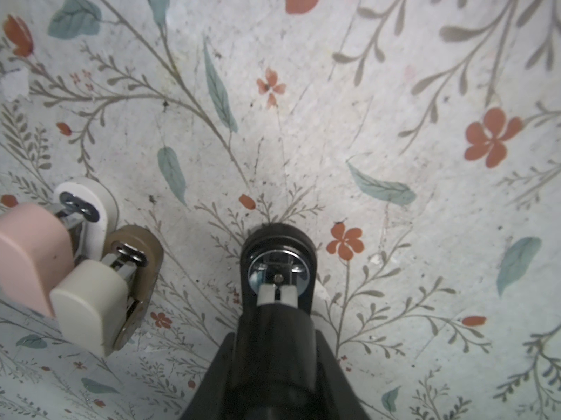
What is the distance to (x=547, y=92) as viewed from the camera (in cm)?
8.1

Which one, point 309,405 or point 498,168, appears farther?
point 498,168

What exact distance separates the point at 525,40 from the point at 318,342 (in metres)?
0.111

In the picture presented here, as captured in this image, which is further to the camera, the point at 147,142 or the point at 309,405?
the point at 147,142

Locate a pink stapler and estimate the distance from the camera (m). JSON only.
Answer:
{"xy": [26, 250], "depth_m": 0.080}

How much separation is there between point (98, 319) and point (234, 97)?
0.319 ft

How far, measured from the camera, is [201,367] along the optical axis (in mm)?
163

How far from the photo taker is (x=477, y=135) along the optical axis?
3.45 inches

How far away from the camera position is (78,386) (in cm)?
19.4

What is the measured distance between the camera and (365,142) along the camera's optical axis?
92mm

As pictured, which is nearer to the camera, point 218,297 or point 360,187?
point 360,187

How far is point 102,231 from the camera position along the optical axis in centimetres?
11.1

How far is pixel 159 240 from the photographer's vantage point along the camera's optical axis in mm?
121

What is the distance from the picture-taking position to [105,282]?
0.301 feet

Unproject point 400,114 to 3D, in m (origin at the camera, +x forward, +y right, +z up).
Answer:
(0.087, 0.043, 0.032)

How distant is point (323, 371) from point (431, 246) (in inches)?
2.84

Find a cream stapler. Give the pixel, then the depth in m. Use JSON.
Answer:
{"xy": [87, 302], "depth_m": 0.086}

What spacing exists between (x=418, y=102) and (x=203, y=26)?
0.260 feet

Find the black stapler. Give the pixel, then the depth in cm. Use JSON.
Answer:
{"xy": [278, 233], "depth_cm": 10.3}

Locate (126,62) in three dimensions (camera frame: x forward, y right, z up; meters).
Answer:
(0.088, -0.059, 0.053)
